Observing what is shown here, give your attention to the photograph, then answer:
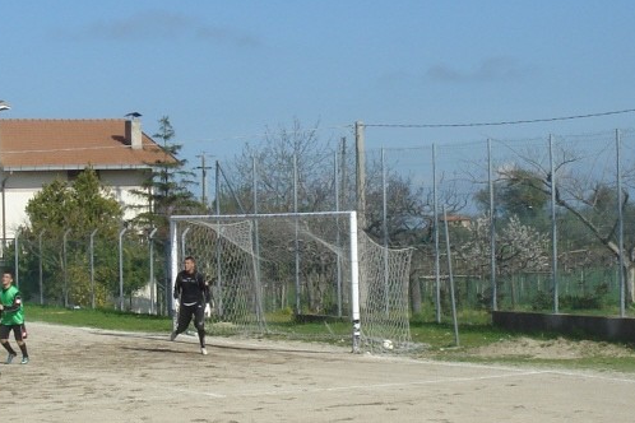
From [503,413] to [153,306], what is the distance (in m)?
22.2

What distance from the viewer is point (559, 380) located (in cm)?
1891

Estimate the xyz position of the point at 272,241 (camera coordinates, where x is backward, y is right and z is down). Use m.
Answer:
(-29.79, -1.05, 0.70)

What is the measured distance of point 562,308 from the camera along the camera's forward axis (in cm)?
2584

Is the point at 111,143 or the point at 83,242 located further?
the point at 111,143

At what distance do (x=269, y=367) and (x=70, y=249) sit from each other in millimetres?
21075

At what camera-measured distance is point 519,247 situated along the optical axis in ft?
87.9

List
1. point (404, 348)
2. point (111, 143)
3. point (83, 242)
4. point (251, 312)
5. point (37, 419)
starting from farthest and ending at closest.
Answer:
1. point (111, 143)
2. point (83, 242)
3. point (251, 312)
4. point (404, 348)
5. point (37, 419)

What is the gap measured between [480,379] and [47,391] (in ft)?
20.9

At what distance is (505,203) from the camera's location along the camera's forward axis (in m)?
27.0

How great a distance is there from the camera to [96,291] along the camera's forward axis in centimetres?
4074

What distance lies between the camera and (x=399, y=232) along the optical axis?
29808mm

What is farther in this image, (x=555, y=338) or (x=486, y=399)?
(x=555, y=338)

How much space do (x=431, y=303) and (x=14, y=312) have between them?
1125 cm

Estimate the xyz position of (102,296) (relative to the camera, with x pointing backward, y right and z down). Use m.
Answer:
(-41.61, -6.99, 2.76)

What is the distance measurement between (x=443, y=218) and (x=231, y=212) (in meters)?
8.66

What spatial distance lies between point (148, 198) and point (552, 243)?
32.2 metres

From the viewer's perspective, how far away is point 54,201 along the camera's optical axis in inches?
2008

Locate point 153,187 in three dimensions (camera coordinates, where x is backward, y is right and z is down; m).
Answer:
(-55.85, -7.16, -1.03)

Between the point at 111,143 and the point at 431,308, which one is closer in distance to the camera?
the point at 431,308

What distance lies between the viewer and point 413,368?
69.1 ft

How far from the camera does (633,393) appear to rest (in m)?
17.2

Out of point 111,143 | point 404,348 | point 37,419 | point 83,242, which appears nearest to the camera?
point 37,419
